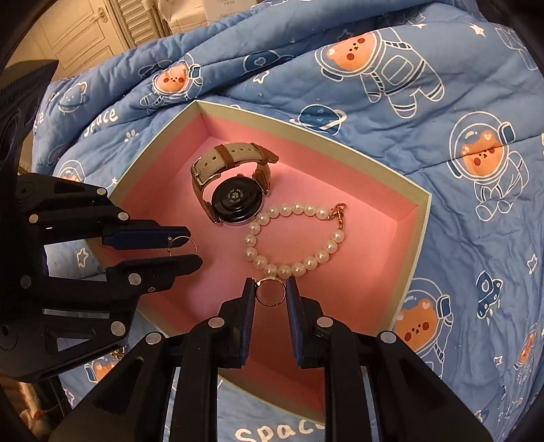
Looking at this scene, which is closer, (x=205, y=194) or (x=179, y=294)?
(x=179, y=294)

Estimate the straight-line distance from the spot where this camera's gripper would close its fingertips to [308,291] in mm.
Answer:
25

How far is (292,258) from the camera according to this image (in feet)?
0.471

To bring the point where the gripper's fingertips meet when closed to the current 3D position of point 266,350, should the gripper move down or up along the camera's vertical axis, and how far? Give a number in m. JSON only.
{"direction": "down", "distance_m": 0.044}

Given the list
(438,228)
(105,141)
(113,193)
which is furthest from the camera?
(105,141)

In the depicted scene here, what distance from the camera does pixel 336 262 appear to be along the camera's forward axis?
0.463 feet

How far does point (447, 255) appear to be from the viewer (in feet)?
0.439

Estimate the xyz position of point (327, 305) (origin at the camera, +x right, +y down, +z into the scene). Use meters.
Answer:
(0.038, 0.052, 0.132)

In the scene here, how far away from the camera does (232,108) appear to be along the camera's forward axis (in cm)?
13.8

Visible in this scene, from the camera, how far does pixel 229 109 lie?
0.139 m

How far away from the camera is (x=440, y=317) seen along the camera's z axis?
0.117 metres

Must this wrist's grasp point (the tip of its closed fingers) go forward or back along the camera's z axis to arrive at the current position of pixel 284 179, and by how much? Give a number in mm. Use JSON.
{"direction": "forward", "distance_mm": 35}

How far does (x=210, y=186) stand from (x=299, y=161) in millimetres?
76

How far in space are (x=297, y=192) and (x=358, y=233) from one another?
2.22 inches

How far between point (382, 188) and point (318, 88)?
110mm

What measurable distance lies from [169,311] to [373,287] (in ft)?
0.463

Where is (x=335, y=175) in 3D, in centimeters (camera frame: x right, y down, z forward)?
(4.8, -4.0, 14.6)

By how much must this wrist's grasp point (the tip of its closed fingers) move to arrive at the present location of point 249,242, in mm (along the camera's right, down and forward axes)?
(-17, -27, 16)

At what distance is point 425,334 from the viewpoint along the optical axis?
115mm

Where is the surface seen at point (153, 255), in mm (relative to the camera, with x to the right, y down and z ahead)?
(-96, 21, 150)

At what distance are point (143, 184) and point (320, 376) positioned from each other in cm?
19.8

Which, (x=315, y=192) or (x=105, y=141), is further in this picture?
(x=105, y=141)

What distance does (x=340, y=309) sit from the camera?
0.130m

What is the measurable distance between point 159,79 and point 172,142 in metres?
0.120

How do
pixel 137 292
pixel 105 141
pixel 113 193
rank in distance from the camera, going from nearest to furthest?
pixel 137 292, pixel 113 193, pixel 105 141

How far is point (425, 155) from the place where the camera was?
13.9 centimetres
